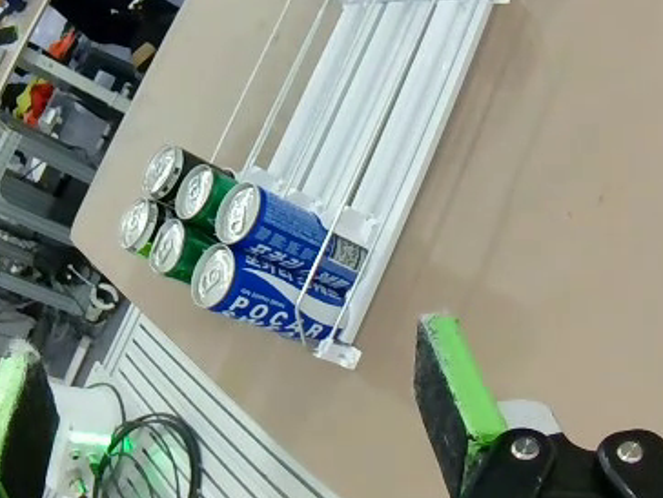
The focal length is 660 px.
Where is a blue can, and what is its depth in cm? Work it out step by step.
Location: (261, 225)
Edges: (277, 264), (303, 208)
Apparent span = √((303 − 277)² + (264 − 208)²) = 62 px
Real span ≈ 5.1 cm
Distance = focal length × real span / apparent span = 660 × 5.1 / 62 = 54.3 cm
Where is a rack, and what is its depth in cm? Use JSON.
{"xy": [348, 135], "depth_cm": 67.4}
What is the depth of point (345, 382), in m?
0.553
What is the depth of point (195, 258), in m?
0.570
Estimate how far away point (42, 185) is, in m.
3.075
